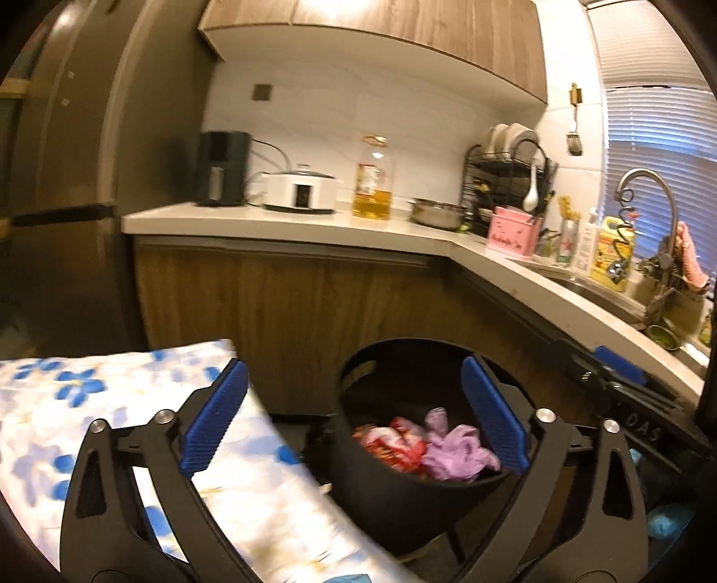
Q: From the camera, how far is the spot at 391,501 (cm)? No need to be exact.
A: The range from the camera to the spot at 391,501 is 17 cm.
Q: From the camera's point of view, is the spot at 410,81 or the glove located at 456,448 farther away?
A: As for the glove located at 456,448 and the spot at 410,81, the farther away is the spot at 410,81.
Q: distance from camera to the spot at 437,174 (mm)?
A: The distance from the camera to the spot at 437,174 is 1238 mm.
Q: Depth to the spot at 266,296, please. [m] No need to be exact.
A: In camera coordinates, the spot at 266,296 has a depth of 0.74 m.
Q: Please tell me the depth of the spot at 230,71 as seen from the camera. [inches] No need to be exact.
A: The range from the camera to the spot at 230,71 is 35 in.
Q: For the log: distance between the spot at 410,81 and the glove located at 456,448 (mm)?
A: The glove located at 456,448 lies at a distance from the spot at 410,81 of about 1428 mm.
